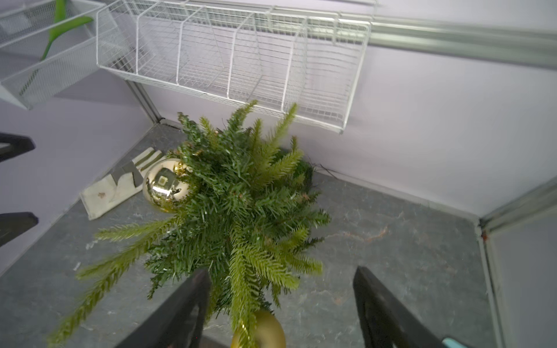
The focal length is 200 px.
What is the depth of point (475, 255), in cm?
48.5
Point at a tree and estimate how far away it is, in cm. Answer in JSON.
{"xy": [236, 228], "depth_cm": 25.1}
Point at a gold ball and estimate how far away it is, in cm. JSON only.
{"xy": [165, 190], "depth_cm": 19.8}
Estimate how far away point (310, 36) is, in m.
0.38
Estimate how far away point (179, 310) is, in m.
0.07
